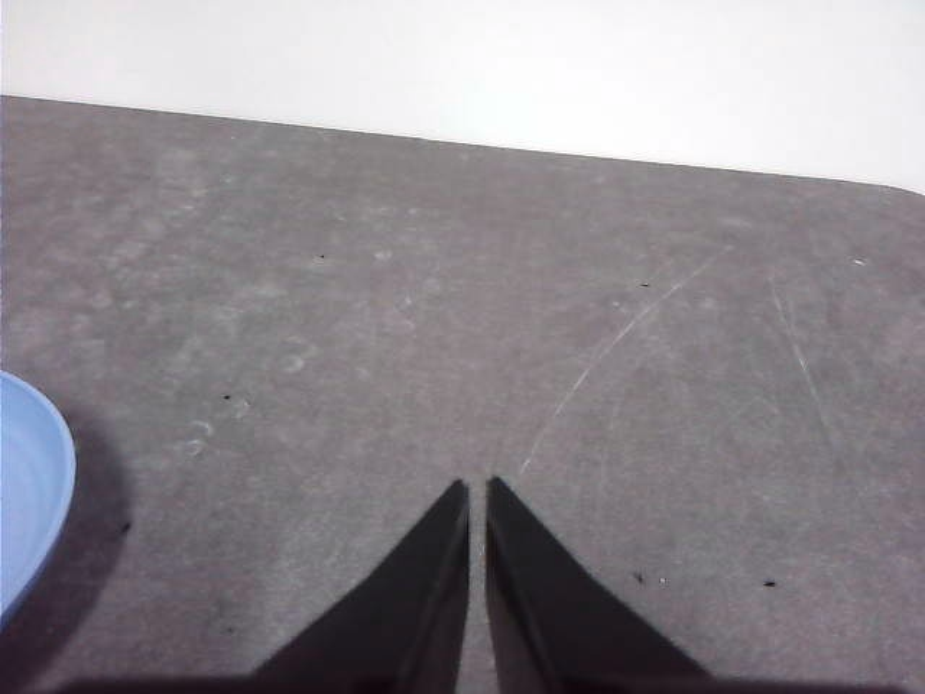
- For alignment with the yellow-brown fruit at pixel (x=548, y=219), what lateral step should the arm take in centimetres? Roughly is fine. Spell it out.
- no yellow-brown fruit visible
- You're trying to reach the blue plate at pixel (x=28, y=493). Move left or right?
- left
